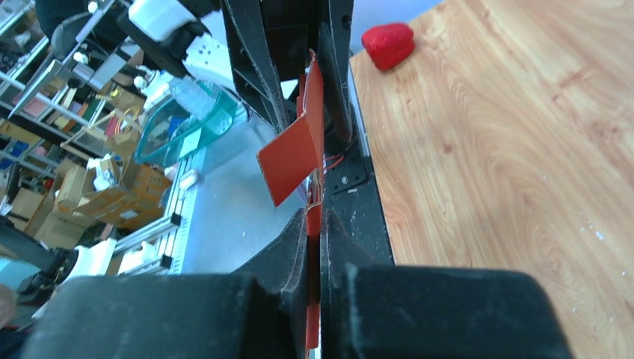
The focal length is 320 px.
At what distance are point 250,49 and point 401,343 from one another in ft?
0.680

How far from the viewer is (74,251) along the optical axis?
0.834 metres

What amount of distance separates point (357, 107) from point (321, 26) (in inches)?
15.78

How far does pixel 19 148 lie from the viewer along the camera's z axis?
398.5 centimetres

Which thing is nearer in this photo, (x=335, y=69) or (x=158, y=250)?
(x=335, y=69)

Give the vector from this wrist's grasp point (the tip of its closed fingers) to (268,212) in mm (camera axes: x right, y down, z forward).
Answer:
(-80, 49, 466)

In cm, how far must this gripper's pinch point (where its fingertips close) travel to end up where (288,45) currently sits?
15.4

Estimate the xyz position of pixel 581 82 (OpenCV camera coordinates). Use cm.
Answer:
(33.6, -11.9, 39.8)

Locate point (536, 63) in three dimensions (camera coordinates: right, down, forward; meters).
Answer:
(0.314, -0.161, 0.447)

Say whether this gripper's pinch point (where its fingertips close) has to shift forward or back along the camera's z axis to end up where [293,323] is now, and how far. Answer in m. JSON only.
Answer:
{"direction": "back", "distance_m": 0.095}

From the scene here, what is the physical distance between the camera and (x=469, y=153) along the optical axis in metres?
0.438

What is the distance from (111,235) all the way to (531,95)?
3250 mm

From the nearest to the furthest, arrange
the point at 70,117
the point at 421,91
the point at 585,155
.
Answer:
the point at 585,155, the point at 421,91, the point at 70,117

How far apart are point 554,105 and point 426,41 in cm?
27.5

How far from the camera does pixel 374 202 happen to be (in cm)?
48.8

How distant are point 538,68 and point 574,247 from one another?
10.12 inches

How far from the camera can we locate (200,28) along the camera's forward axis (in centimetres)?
51.5

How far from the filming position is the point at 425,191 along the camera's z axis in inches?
17.73

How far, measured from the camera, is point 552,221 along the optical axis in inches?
13.51

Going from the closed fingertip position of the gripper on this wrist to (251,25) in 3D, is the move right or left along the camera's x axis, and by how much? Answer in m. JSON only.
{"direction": "left", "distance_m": 0.033}

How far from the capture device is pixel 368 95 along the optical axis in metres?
0.624

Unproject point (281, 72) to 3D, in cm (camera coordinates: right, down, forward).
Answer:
(-2.6, -8.6, 26.4)

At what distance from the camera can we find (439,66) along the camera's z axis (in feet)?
1.814

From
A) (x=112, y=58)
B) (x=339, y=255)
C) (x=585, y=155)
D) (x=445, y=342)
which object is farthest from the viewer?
(x=112, y=58)

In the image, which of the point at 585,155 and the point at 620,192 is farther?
the point at 585,155

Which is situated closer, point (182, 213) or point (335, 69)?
point (335, 69)

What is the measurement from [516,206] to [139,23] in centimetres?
55.8
